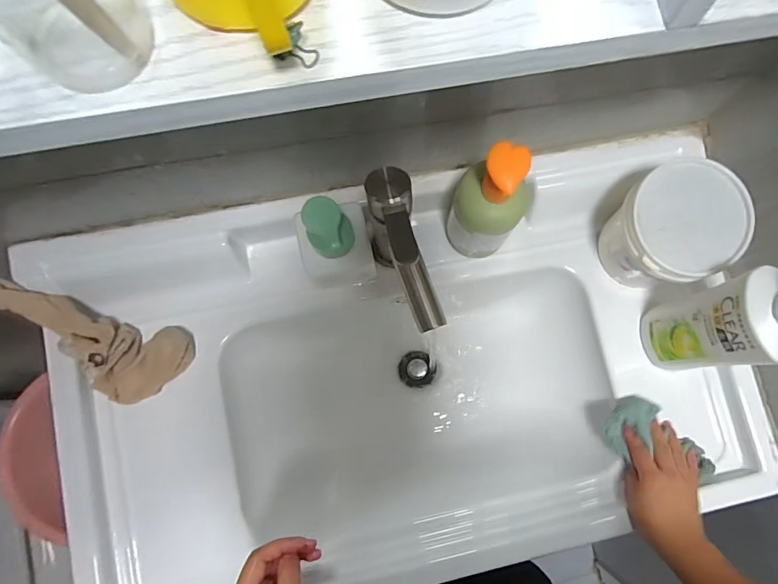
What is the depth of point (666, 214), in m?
0.452
